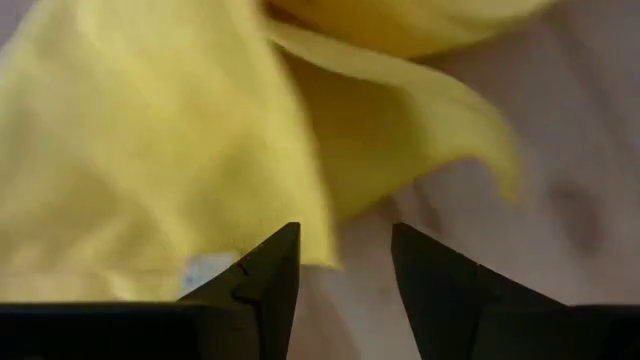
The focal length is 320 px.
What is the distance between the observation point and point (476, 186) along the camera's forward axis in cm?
12.5

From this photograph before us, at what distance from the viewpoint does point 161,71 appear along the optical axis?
0.143 metres

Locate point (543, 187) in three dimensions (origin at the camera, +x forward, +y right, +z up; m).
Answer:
(0.122, 0.084, -0.002)

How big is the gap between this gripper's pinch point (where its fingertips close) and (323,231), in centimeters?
2.5

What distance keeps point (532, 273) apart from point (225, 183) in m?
0.130

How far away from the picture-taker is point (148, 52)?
0.142m

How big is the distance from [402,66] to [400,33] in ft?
0.043

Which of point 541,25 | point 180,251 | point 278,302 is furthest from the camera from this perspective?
point 180,251

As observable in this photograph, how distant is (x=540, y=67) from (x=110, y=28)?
7.13 inches

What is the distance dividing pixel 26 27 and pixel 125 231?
4.18 inches

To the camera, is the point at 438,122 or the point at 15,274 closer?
the point at 438,122

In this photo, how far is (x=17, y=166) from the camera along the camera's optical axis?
0.155m

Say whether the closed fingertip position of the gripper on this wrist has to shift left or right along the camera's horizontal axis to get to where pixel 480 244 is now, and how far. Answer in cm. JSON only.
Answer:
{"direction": "right", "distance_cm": 5.2}

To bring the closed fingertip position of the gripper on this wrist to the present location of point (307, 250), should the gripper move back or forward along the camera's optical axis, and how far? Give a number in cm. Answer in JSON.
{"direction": "forward", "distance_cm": 2.5}

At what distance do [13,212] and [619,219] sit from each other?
263mm

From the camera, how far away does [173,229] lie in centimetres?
14.7

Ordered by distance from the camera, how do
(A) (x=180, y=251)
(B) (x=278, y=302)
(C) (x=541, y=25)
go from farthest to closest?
(A) (x=180, y=251), (C) (x=541, y=25), (B) (x=278, y=302)

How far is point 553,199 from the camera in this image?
121 millimetres

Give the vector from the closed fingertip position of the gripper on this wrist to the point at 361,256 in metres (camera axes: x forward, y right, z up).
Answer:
(0.023, 0.006, -0.011)

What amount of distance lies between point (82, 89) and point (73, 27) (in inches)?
1.12

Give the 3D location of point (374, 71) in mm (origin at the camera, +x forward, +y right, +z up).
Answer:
(126, 20, 44)

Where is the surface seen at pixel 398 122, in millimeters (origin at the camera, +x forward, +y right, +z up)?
(129, 30, 24)

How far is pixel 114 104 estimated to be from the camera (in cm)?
15.0

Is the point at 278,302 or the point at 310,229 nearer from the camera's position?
the point at 278,302

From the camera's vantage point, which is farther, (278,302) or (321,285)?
(321,285)

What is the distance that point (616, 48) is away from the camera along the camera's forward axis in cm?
11.6

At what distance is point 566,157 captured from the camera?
0.120 metres
